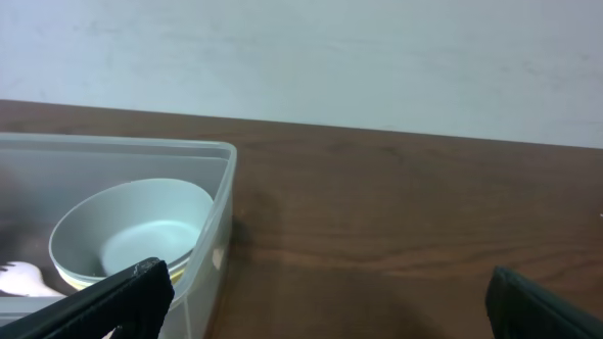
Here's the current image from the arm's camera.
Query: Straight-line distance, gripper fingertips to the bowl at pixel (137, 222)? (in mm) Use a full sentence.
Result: The bowl at pixel (137, 222) is located 274mm from the end effector's fingertips.
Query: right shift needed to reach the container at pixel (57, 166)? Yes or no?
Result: No.
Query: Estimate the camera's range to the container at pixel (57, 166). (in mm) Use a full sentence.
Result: The distance between the camera and the container at pixel (57, 166) comes out to 318mm.
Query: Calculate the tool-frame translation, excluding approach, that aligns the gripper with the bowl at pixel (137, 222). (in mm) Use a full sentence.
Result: The sideways and vertical offset from the gripper's axis to the bowl at pixel (137, 222) is 175mm left and 101mm down.
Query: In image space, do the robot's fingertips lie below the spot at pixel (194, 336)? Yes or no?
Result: No.
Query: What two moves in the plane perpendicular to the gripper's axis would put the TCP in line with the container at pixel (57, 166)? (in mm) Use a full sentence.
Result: The alignment correction needed for the container at pixel (57, 166) in gripper coordinates is 259mm left and 59mm down.
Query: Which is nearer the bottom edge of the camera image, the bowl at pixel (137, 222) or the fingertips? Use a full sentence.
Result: The fingertips are nearer the bottom of the camera image than the bowl at pixel (137, 222).
